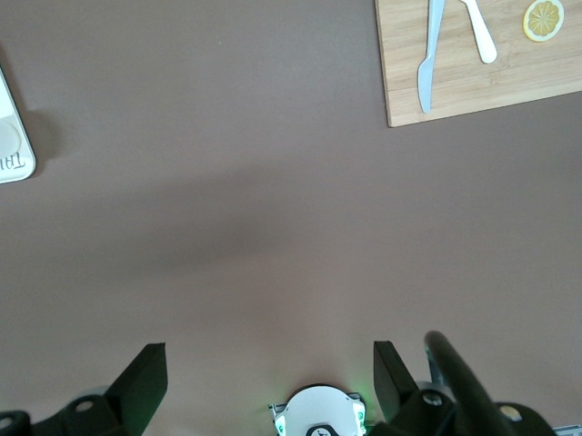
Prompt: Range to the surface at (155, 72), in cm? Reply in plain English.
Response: The surface at (155, 72) appears at a camera distance of 53.5 centimetres.

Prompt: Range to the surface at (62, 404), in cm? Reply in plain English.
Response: The surface at (62, 404) appears at a camera distance of 70.5 centimetres.

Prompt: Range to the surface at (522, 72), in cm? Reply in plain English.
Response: The surface at (522, 72) appears at a camera distance of 55.1 centimetres.

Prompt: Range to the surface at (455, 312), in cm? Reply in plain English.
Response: The surface at (455, 312) appears at a camera distance of 67.8 centimetres.

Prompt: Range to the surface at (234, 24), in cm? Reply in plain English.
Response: The surface at (234, 24) appears at a camera distance of 52.1 centimetres.

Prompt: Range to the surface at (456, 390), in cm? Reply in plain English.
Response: The surface at (456, 390) appears at a camera distance of 11.2 centimetres.

